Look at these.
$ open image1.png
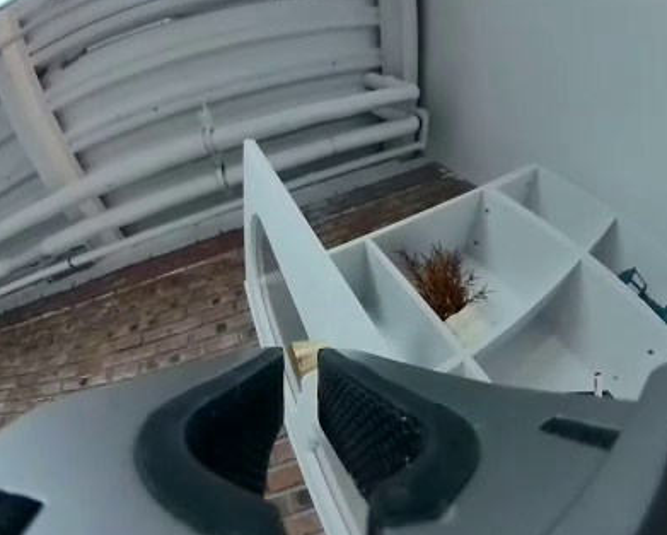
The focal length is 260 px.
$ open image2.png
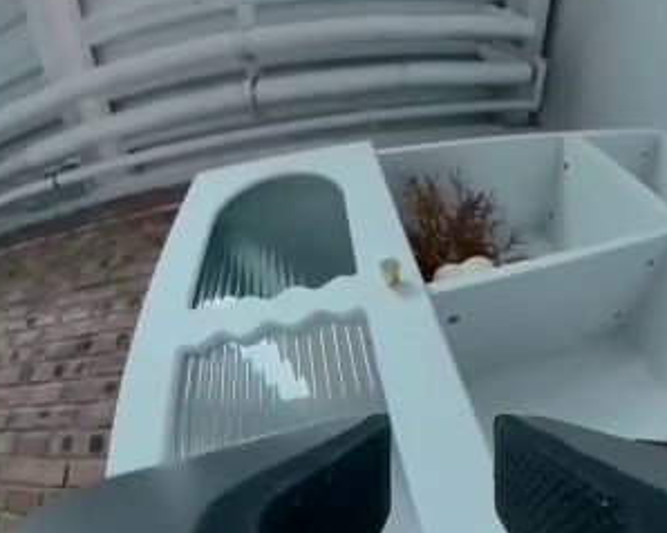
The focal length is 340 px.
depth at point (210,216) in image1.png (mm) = 1044
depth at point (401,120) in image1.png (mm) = 1122
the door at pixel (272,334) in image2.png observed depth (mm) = 321
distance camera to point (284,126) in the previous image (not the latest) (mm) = 879
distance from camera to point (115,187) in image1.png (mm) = 754
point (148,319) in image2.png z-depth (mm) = 360
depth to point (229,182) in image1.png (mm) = 937
